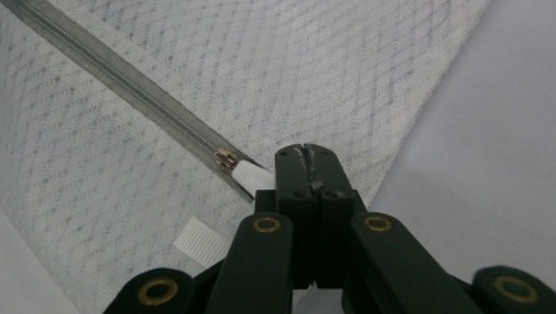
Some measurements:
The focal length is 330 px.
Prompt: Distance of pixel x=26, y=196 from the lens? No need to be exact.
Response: Its depth is about 0.13 metres.

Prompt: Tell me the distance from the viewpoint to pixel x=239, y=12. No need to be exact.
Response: Around 0.15 metres.

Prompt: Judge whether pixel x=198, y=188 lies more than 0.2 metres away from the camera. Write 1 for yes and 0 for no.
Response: 0

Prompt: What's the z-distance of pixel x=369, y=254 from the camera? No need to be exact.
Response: It's roughly 0.06 metres from the lens.

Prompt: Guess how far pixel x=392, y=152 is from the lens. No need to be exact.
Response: 0.12 metres from the camera.

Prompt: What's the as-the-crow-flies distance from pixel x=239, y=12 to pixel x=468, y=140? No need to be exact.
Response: Roughly 0.11 metres in a straight line.

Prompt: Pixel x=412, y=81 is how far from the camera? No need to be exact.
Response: Maybe 0.12 metres.

